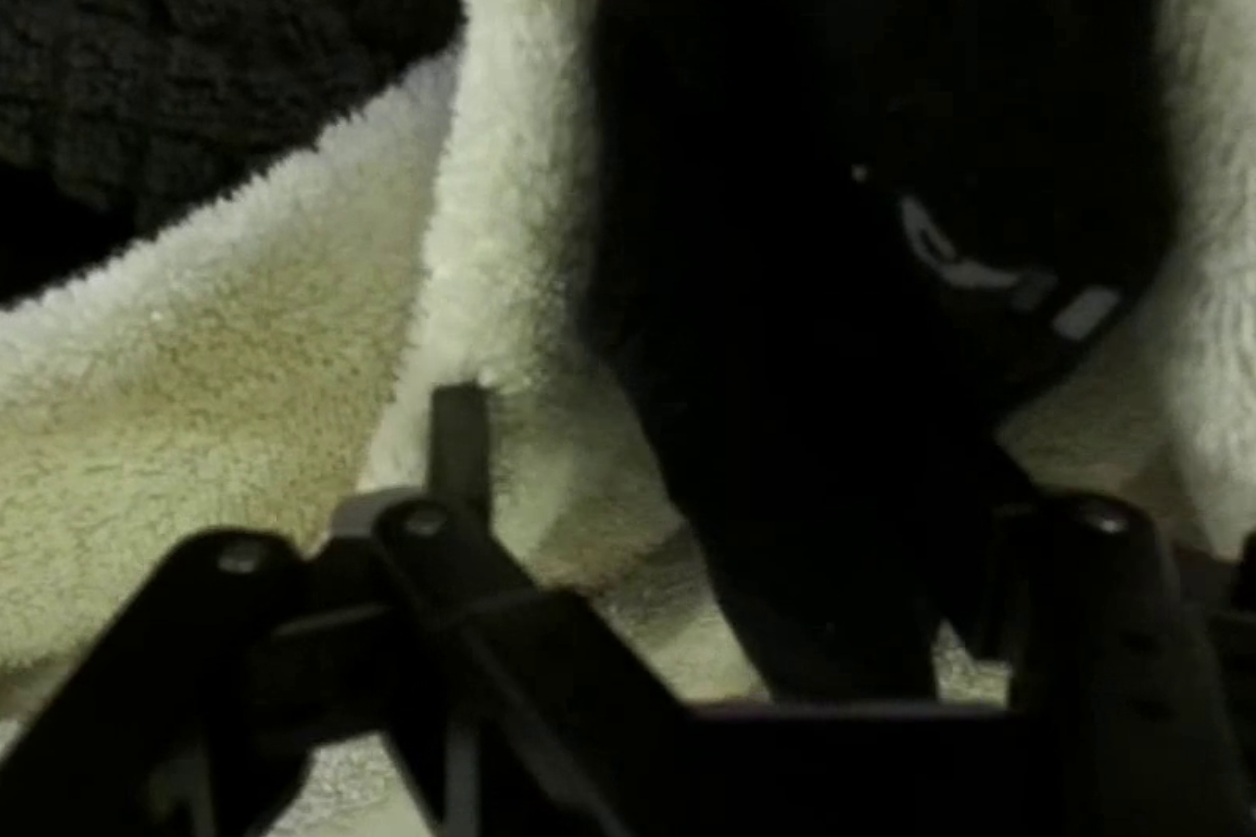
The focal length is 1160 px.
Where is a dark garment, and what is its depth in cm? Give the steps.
Position in the image: (890, 179)
Edges: (599, 229), (1171, 229)
Apparent size = 1171 - 599 = 572 px
True size ≈ 7.3 cm
Distance = focal length * true size / apparent size = 1160 * 7.3 / 572 = 14.8 cm
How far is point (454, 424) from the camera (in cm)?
15.0
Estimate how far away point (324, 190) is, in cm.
16.9
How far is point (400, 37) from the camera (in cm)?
19.9
